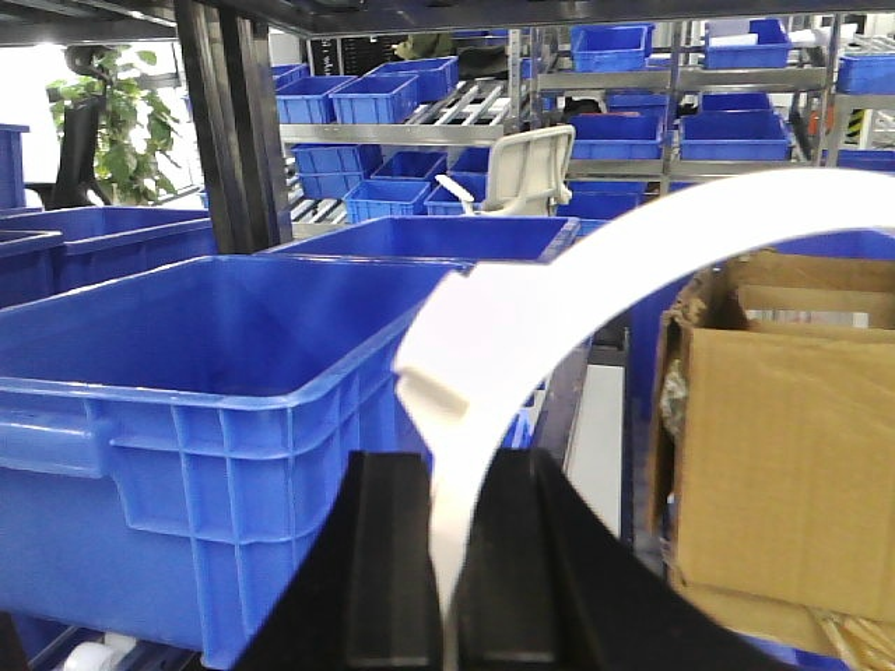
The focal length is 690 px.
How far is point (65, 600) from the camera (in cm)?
41.6
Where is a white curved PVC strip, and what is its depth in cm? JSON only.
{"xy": [492, 332], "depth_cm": 10.3}
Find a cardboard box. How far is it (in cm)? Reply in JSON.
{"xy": [775, 462], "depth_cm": 39.1}
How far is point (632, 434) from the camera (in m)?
0.698
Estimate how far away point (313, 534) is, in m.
0.382
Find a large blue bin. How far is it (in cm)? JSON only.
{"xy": [402, 238], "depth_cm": 118.9}
